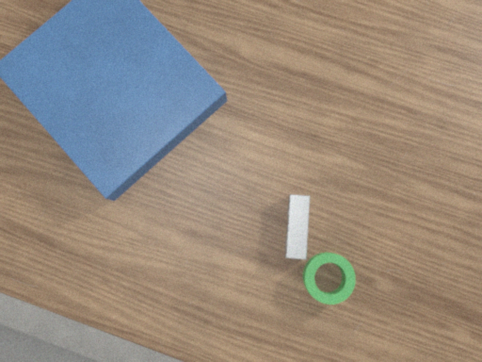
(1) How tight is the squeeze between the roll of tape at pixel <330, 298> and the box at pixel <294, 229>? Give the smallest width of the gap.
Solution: ~4 millimeters
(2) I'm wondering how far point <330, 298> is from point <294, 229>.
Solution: ~78 millimeters
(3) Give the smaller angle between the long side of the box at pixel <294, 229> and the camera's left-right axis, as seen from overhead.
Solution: ~86 degrees
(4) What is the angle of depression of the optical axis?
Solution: ~83 degrees
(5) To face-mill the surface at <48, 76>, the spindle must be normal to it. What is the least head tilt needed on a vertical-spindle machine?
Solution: ~0 degrees
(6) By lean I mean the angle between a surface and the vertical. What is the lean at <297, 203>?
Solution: ~90 degrees
